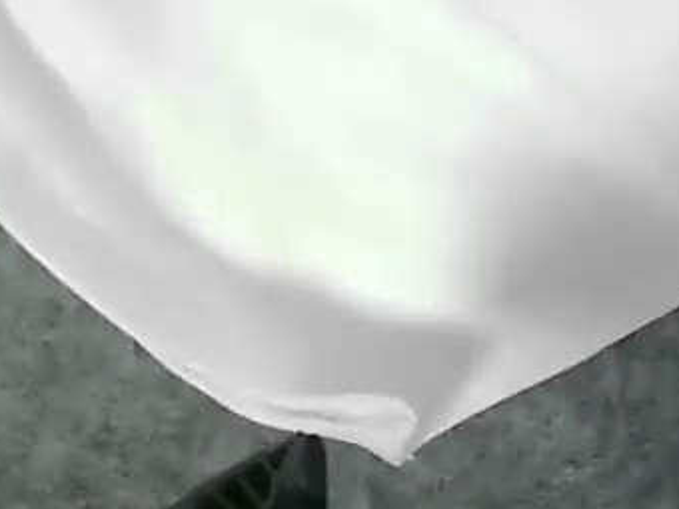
- measured depth of the white shirt at column 374, row 140: 15.5 centimeters
- the spot at pixel column 72, row 292 distance from lens: 17.1 centimeters
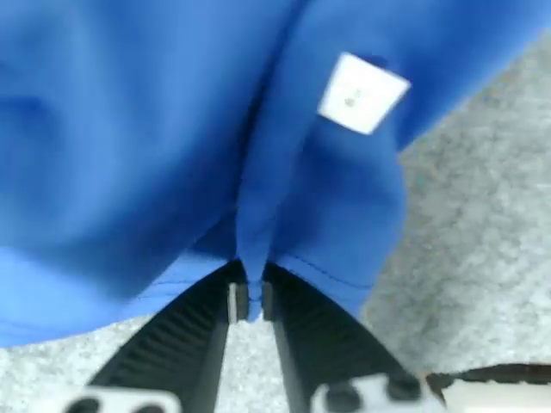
- measured depth of the spot at pixel column 538, row 233: 14.4 centimeters
- the spot at pixel column 33, row 88 distance from lens: 10.5 centimeters
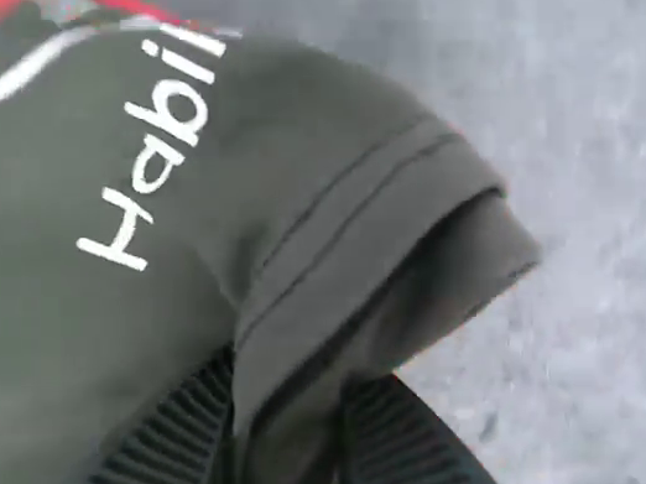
- measured depth of the spot at pixel column 602, row 260: 21.3 centimeters
- the spot at pixel column 365, row 31 distance from lens: 20.6 centimeters
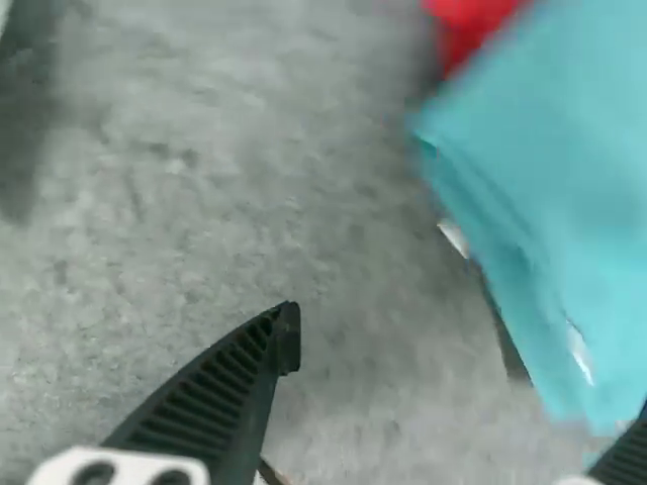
- measured depth of the spot at pixel column 353, row 444: 26.1 centimeters
- the teal shirt at column 546, row 201 distance from lens: 13.4 centimeters
